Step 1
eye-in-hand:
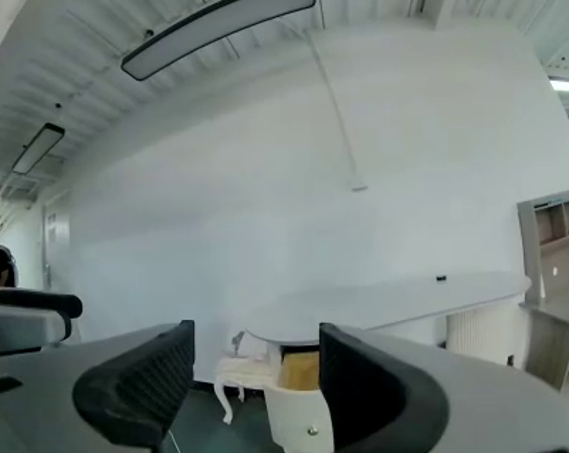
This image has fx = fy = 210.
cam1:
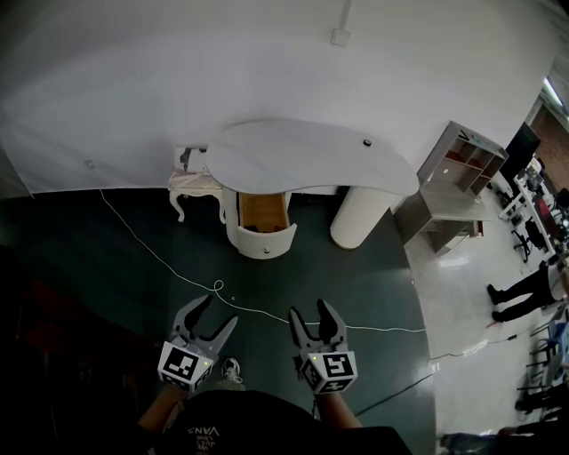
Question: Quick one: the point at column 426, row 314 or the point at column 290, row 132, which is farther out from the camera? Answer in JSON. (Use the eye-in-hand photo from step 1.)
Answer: {"answer": "point at column 290, row 132"}

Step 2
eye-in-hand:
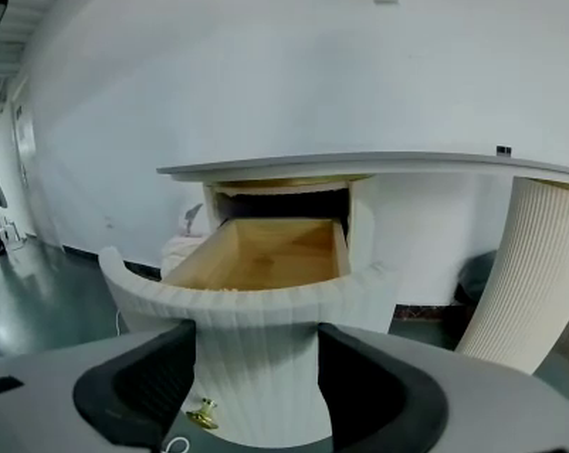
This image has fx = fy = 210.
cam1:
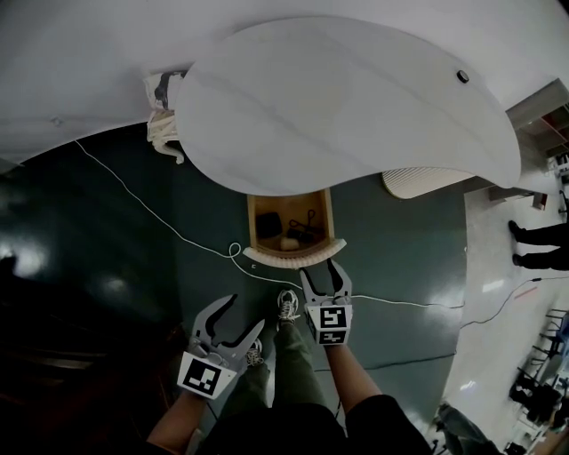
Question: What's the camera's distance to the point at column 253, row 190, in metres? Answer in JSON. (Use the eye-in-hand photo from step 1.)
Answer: {"answer_m": 1.3}

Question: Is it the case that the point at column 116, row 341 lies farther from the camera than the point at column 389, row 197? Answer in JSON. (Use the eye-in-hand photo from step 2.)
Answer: {"answer": false}

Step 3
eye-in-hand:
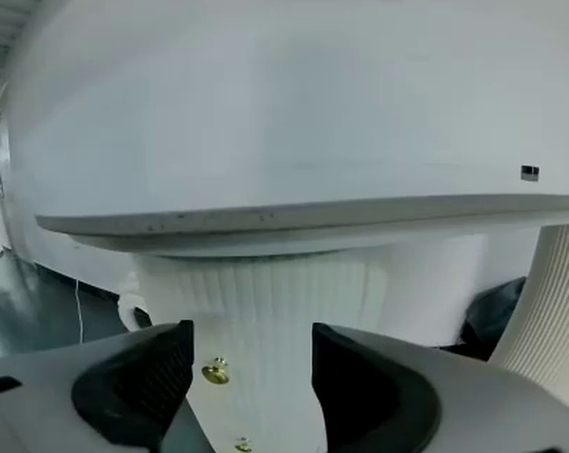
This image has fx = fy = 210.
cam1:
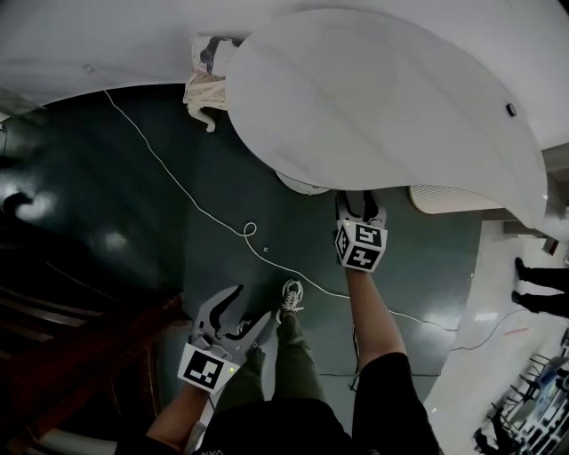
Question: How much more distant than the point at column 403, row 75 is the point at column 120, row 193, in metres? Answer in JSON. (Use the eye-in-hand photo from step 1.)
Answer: {"answer_m": 0.5}

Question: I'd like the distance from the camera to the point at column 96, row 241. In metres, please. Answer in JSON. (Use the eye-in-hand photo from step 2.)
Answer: {"answer_m": 1.4}

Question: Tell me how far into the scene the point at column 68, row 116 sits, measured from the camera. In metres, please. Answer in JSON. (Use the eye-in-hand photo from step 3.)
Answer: {"answer_m": 0.8}

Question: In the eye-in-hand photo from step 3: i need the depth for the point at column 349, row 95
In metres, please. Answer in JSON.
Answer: {"answer_m": 0.6}

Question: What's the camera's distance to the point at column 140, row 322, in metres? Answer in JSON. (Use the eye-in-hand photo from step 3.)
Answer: {"answer_m": 0.7}

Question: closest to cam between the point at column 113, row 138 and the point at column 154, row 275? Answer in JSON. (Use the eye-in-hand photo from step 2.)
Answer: {"answer": "point at column 113, row 138"}

